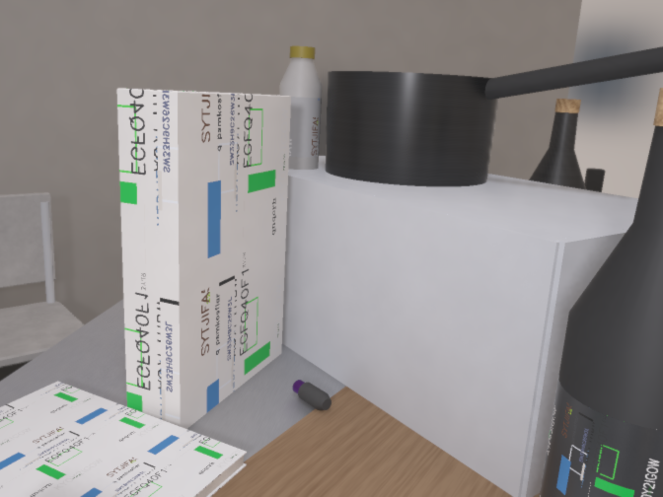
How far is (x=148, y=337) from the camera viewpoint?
509 millimetres

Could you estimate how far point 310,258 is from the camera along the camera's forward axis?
0.653m

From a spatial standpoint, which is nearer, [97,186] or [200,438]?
[200,438]

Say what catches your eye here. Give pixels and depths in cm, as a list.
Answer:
- pot (442, 117): 62.5 cm
- bottle (652, 329): 27.4 cm
- plug (312, 394): 57.0 cm
- box (200, 244): 50.5 cm

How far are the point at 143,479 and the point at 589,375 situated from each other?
1.037 feet

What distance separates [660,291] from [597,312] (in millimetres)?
29

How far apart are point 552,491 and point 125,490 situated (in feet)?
0.934

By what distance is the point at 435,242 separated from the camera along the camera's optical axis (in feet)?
1.645

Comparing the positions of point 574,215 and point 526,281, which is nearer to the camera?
point 526,281

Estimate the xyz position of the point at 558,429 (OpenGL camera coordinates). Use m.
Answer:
(0.118, -0.094, -0.316)

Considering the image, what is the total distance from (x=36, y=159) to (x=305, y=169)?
2173 mm

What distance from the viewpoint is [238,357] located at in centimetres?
59.6

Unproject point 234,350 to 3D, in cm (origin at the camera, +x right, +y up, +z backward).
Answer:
(-9.5, -10.0, -58.6)

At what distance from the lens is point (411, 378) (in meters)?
0.542

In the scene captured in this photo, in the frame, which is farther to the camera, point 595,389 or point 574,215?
point 574,215

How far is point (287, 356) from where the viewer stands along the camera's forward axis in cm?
68.6

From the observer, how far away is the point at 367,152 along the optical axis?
25.47 inches

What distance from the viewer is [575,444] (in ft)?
0.995
